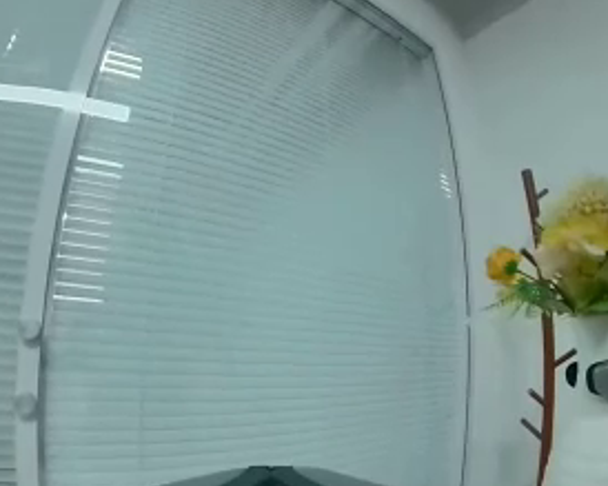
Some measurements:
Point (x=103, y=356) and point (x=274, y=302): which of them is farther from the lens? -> point (x=274, y=302)
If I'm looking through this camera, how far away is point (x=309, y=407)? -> roughly 55.2 centimetres
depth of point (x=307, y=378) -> roughly 56.3 centimetres
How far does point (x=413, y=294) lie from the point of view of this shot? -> roughly 79.2 centimetres
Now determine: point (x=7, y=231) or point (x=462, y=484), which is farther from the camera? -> point (x=462, y=484)
